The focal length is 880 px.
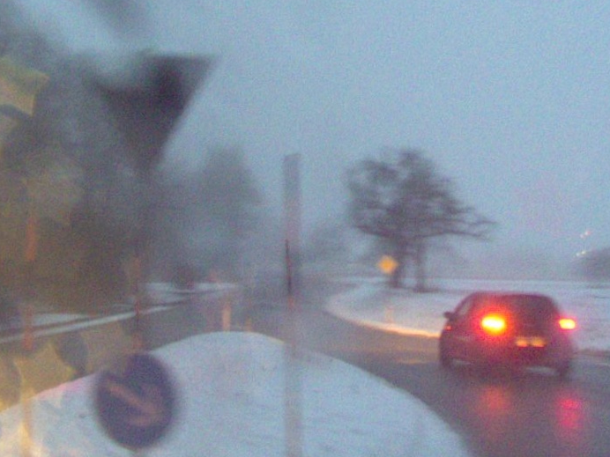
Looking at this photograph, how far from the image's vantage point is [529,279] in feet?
46.6

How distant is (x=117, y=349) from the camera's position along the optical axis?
533cm

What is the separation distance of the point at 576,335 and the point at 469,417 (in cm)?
402

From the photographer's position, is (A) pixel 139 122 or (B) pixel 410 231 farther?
(A) pixel 139 122

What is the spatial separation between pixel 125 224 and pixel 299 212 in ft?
194

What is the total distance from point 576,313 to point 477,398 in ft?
7.90

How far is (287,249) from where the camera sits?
619 cm

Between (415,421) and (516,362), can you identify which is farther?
(516,362)

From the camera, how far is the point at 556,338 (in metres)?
13.9

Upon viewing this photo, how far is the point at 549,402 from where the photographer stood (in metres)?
13.4

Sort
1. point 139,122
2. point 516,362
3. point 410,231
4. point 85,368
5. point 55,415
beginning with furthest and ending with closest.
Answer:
point 139,122 → point 410,231 → point 516,362 → point 55,415 → point 85,368

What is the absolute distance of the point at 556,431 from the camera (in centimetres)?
961

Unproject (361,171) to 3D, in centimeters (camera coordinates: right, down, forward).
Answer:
(327, -317, 5127)

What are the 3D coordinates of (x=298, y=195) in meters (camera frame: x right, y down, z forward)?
(-0.05, -0.23, 6.22)

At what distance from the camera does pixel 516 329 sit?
13965 mm

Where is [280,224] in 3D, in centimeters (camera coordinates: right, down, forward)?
(-18, -2, 628)

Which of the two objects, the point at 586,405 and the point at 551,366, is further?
the point at 551,366

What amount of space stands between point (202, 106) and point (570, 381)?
1034cm

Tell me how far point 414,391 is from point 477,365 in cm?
186

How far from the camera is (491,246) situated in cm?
5813

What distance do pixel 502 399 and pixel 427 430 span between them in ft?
12.0

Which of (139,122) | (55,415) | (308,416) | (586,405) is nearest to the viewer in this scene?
(308,416)

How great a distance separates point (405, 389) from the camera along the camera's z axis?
1415 centimetres
